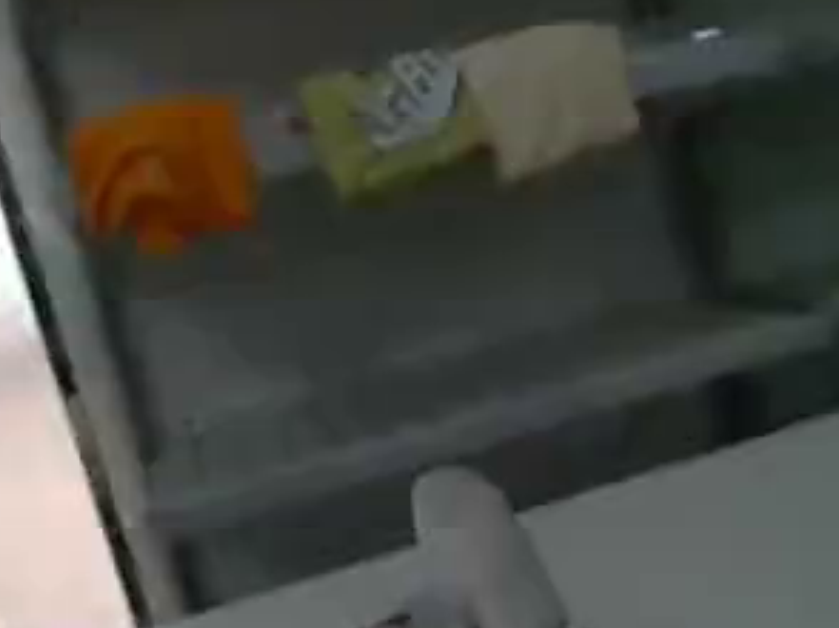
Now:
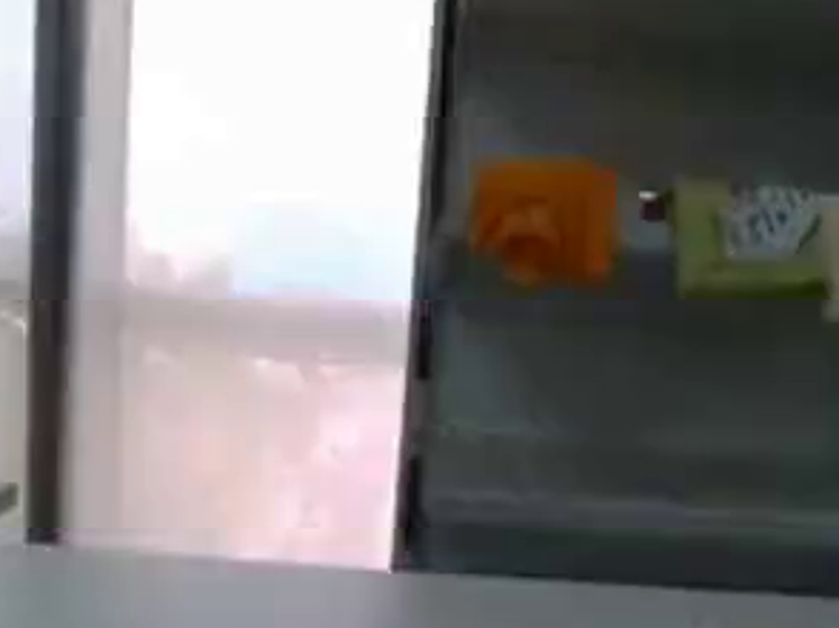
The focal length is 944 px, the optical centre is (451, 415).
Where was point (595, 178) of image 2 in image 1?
[202, 107]
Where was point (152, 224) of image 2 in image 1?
out of view
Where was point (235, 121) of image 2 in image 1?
out of view
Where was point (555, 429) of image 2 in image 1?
[298, 382]
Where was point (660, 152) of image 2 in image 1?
[303, 53]
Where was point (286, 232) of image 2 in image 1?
out of view
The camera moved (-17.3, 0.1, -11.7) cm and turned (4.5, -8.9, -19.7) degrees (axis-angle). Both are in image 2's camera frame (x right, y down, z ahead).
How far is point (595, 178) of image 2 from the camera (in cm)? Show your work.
Same point in image 1: (202, 107)
Lens distortion: small
Without the rotation = (202, 107) rotated by (-4.5, 8.9, 19.7) degrees = (455, 153)
Disparity in x = 455 - 595 = -140 px
Pixels from centre = 455 - 451 = 4 px
Depth = (focal length × move right - pixels from centre × move ahead) / disparity = (944 × (-17.3) - 4 × (-11.7)) / (-140) = (-16331.2 - (-46.8)) / (-140) = -16284.4 / (-140) = 116.3 cm
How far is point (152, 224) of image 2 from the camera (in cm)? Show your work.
Same point in image 1: out of view, so can't triangulate
Depth by eye ≈ 172.4 cm
